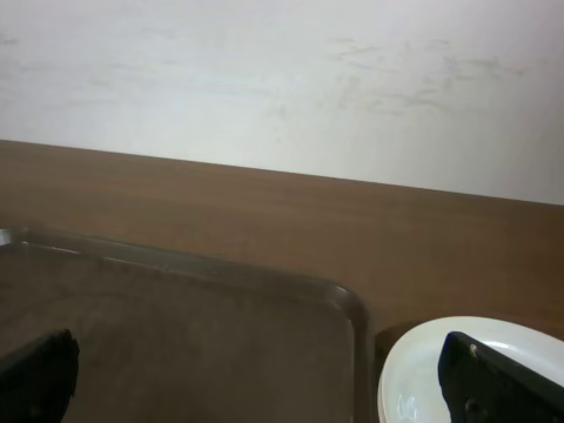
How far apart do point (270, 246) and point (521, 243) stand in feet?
1.024

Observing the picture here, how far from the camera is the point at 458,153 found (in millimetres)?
578

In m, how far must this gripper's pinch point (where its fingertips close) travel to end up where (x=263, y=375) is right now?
0.207

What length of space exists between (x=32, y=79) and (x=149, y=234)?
40.2cm

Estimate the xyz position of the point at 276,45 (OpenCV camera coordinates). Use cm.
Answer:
(-0.8, -23.5, 53.7)

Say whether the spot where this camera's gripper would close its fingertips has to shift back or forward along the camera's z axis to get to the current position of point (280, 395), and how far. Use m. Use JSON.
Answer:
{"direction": "forward", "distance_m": 0.175}

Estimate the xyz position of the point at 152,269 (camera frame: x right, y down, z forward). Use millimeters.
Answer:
(-132, 59, 378)

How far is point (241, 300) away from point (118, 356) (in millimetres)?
114

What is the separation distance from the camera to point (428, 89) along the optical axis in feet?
1.776

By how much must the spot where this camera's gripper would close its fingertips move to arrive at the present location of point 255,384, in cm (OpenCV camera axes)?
(-1.3, 9.1, 18.0)

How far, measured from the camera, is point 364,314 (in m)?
0.333

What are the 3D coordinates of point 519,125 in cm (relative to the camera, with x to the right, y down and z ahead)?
(32.9, -12.0, 54.8)

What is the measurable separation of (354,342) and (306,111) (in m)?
0.366

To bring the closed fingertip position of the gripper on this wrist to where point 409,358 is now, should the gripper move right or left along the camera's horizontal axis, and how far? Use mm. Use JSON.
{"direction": "right", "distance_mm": 98}

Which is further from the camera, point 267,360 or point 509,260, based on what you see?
point 509,260

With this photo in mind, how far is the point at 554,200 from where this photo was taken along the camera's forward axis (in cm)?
59.3

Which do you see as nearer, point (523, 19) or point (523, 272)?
point (523, 272)

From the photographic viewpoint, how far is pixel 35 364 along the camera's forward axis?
0.245 feet

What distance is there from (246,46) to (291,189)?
217 mm

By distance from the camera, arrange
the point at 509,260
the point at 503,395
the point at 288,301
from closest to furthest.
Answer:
the point at 503,395 → the point at 288,301 → the point at 509,260

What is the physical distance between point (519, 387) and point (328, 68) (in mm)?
529

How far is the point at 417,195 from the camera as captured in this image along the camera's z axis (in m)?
0.586

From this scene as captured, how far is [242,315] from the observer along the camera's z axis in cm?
33.4

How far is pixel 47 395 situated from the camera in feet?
0.261

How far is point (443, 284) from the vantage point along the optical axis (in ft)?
1.316

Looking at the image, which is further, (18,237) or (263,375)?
(18,237)

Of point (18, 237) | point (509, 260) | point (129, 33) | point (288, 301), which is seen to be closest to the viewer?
point (288, 301)
